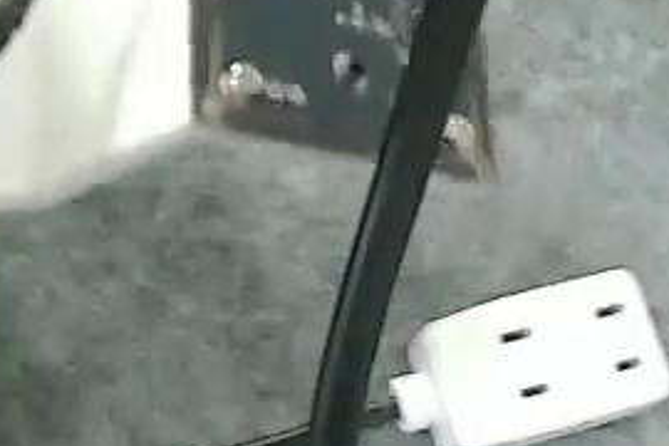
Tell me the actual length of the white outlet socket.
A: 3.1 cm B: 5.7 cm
B: 5.7 cm
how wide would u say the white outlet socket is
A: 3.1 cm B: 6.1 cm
A: 3.1 cm
